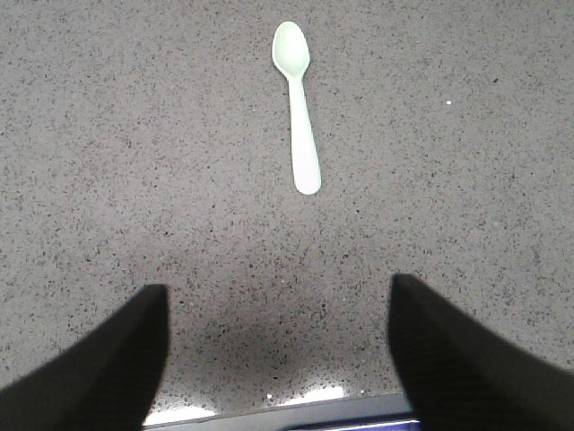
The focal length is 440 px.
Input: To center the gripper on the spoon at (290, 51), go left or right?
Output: right
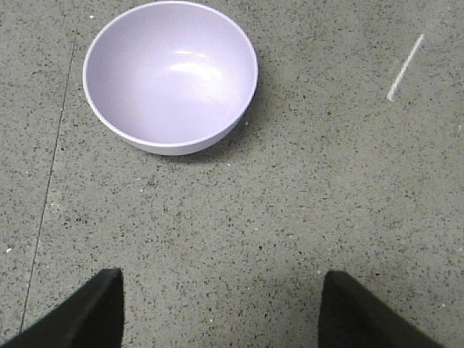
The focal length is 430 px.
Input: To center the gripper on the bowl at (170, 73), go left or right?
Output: left
